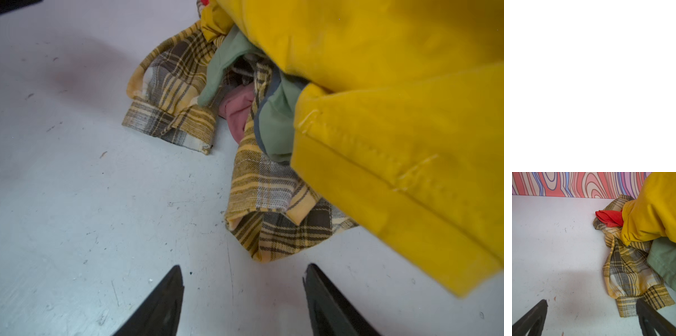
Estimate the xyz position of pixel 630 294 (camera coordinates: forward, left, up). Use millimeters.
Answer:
(204, -79, -82)

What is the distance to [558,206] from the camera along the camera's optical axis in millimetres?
379

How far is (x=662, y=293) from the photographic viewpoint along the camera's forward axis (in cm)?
19.3

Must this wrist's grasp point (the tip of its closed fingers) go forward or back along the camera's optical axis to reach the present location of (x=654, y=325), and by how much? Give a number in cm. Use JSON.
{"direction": "back", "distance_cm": 2.1}

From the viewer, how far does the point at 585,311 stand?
0.632 feet

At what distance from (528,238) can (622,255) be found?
29.5cm

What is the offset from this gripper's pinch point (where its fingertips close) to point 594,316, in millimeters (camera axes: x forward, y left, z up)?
(95, -4, -71)

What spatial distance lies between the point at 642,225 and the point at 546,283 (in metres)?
0.246

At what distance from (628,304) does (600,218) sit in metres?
0.244

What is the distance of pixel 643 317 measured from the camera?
8.6 cm

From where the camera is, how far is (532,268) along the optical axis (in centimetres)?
22.9

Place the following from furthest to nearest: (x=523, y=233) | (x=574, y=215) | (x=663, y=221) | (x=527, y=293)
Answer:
(x=574, y=215) → (x=523, y=233) → (x=527, y=293) → (x=663, y=221)

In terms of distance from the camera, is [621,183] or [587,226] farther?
[621,183]

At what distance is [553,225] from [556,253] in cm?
11.9

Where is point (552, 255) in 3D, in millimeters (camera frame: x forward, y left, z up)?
(254, 116, -5)

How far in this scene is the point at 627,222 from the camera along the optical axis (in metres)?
0.233

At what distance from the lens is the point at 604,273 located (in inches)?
8.87

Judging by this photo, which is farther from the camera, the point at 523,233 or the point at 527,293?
the point at 523,233

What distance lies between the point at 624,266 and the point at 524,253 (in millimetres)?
275

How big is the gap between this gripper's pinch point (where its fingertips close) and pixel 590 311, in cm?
11.7

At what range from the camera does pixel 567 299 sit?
0.657ft

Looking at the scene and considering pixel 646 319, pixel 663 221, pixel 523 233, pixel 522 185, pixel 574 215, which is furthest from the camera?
pixel 522 185

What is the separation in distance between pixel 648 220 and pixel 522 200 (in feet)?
1.607

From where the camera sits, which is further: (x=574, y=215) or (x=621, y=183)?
(x=621, y=183)

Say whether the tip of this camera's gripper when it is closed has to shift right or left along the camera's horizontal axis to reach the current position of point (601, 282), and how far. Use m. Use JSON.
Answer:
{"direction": "right", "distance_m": 0.022}

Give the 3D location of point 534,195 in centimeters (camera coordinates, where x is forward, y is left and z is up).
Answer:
(43.7, 29.3, 26.9)

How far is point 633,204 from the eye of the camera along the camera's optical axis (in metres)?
0.257
